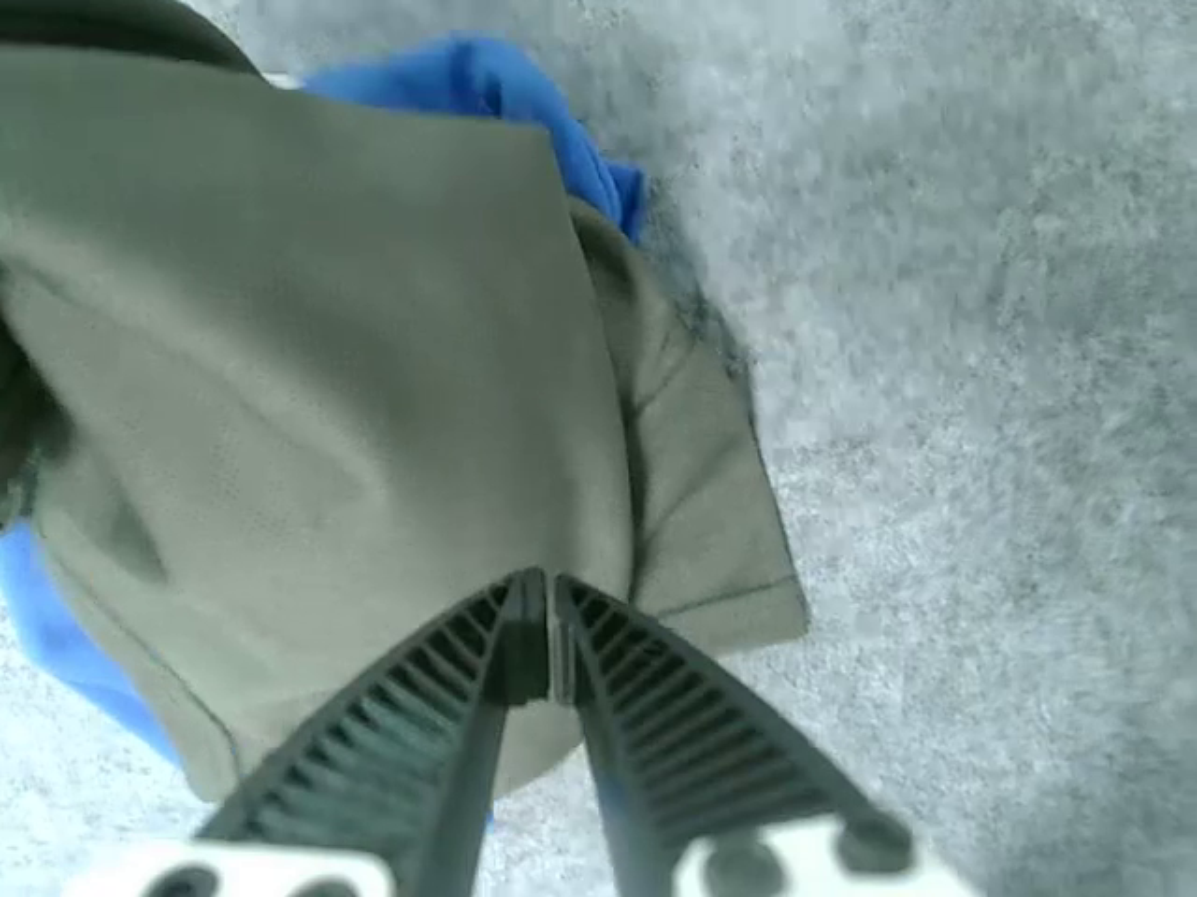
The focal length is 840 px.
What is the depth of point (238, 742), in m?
0.266
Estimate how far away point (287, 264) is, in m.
0.135
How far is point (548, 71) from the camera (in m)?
0.259
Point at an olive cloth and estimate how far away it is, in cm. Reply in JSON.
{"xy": [363, 374], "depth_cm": 14.4}
